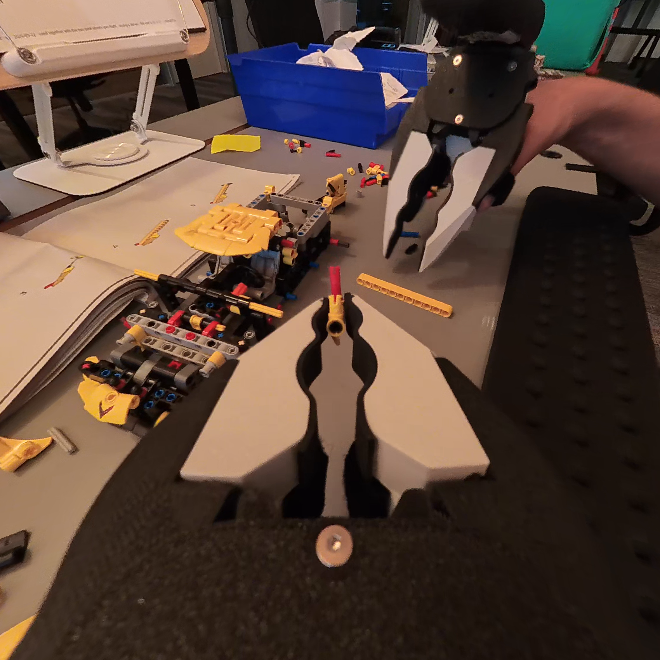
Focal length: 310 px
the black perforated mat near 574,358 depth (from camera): 19.9 cm.
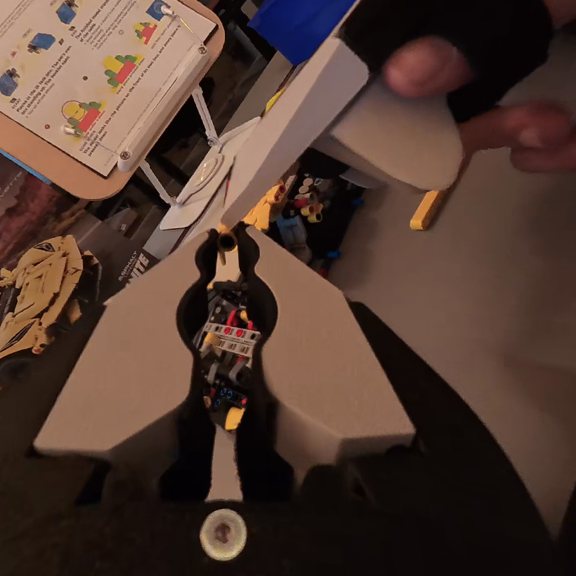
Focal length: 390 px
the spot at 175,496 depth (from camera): 24.2 cm.
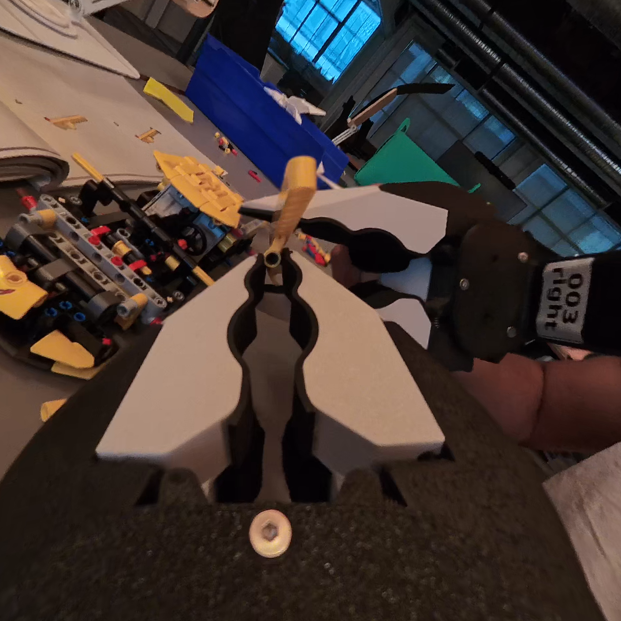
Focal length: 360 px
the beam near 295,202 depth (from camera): 11.4 cm.
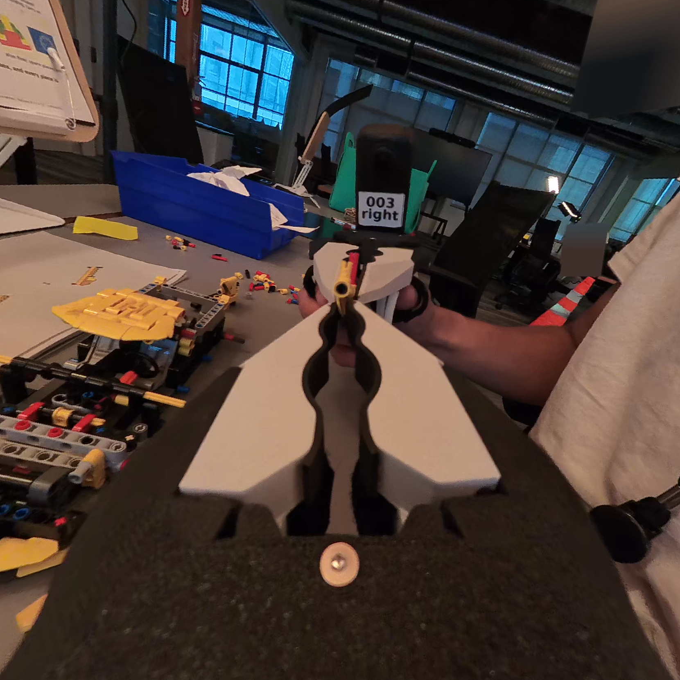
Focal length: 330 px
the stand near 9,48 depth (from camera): 37.2 cm.
